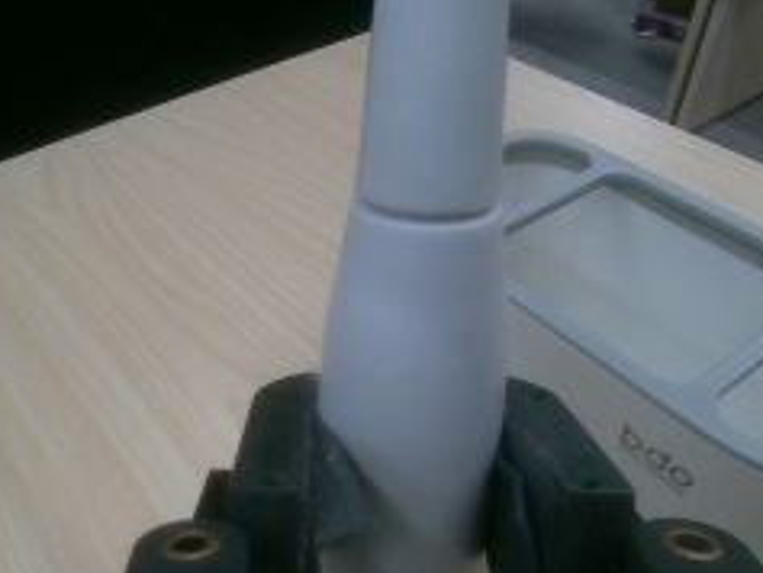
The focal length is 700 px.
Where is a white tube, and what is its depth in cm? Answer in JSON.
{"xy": [413, 368], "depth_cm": 8.0}
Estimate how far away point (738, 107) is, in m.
1.69
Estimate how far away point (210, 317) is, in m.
0.35
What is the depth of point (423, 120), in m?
0.07
